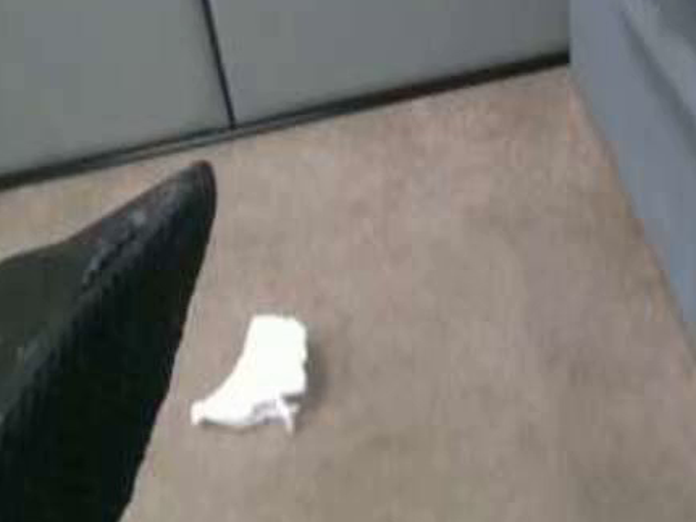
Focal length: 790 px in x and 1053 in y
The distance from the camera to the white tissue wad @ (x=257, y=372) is 68.4 cm.
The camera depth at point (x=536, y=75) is 96.7 cm.
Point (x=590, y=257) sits 71.3 cm from the camera.
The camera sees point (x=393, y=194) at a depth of 84.8 cm.
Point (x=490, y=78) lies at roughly 98.4 cm from the camera.
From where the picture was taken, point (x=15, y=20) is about 92.3 cm away.
